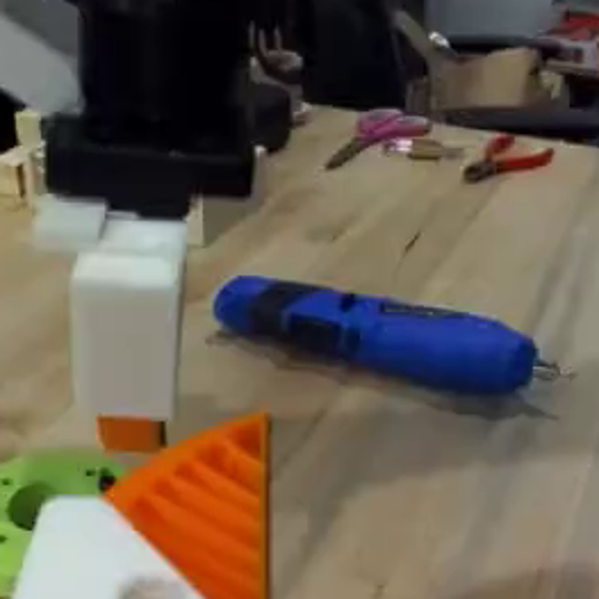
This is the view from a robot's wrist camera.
**Question:** Tell me the width of the blue screwdriver in the real world. Reply in plain English.
**Answer:** That'd be about 0.045 metres.

**Question:** Need depth of the blue screwdriver from the camera. Reply in plain English.
**Answer:** 0.482 metres from the camera.

**Question:** Looking at this picture, how long is the blue screwdriver? Reply in plain English.
**Answer:** around 0.225 metres

